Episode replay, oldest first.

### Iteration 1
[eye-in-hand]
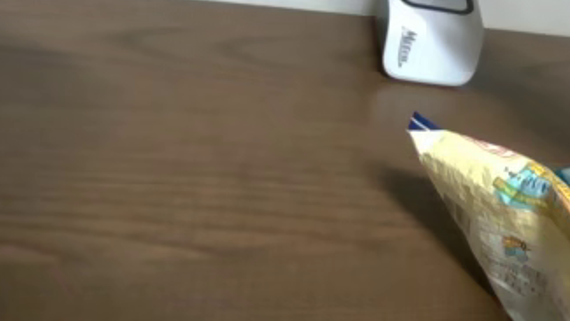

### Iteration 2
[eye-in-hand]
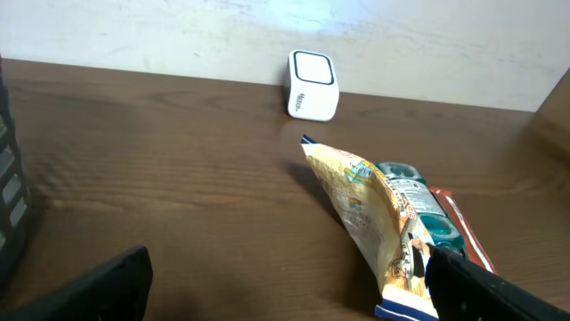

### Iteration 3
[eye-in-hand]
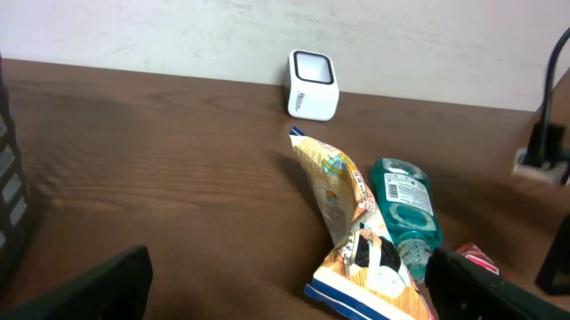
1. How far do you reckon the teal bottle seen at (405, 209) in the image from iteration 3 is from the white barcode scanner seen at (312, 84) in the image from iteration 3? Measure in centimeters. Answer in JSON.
{"estimate_cm": 26.8}
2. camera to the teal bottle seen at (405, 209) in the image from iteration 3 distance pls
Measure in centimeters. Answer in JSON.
{"estimate_cm": 32.6}
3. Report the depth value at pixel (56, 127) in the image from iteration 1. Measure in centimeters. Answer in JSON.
{"estimate_cm": 40.1}
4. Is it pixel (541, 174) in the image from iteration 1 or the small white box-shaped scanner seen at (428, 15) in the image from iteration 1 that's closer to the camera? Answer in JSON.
{"estimate": "pixel (541, 174) in the image from iteration 1"}
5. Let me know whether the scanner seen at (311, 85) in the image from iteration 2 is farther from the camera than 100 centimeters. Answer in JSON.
{"estimate": false}
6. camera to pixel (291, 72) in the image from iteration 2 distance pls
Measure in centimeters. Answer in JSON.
{"estimate_cm": 50.4}
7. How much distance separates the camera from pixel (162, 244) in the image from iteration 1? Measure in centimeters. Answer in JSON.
{"estimate_cm": 32.6}
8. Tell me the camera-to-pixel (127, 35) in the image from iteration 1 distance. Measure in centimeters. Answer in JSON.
{"estimate_cm": 51.3}
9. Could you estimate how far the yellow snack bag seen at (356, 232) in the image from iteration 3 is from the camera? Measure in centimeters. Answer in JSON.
{"estimate_cm": 22.7}
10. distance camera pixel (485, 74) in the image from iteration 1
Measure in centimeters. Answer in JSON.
{"estimate_cm": 54.5}
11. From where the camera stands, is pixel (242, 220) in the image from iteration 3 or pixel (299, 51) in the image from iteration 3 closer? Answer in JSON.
{"estimate": "pixel (242, 220) in the image from iteration 3"}
